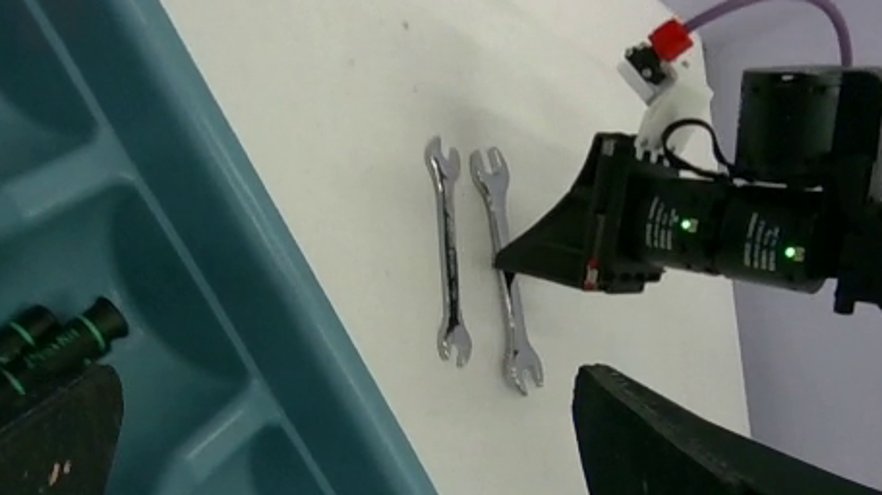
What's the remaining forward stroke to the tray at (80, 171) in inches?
5.4 inches
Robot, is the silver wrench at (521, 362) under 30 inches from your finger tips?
yes
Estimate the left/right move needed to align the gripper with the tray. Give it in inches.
left: 4.2 inches
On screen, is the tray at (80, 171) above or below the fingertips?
above
